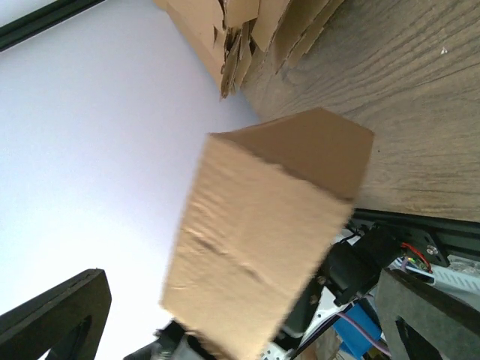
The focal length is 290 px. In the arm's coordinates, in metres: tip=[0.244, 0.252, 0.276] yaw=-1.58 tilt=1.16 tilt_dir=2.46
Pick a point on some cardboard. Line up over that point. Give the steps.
Cardboard: pixel (275, 187)
Going straight down, the gripper lands at: (282, 256)
Gap right in the image ≈ -0.018 m
Gap up in the image ≈ 0.012 m
Image right, in the arm's axes = (cos(yaw), sin(yaw)) = (cos(-1.58), sin(-1.58)) = (-0.009, -1.000)
Image up, in the arm's axes = (-sin(yaw), cos(yaw)) = (1.000, -0.009)
Move = gap right × image right + gap up × image up = -0.018 × (-0.009, -1.000) + 0.012 × (1.000, -0.009) = (0.012, 0.018) m
New position = tip + move = (0.244, 0.252) + (0.012, 0.018) = (0.256, 0.270) m
Distance to move = √(0.012² + 0.018²) = 0.022 m
Already lined up (within 0.02 m)? 0.022 ≥ 0.02, so no
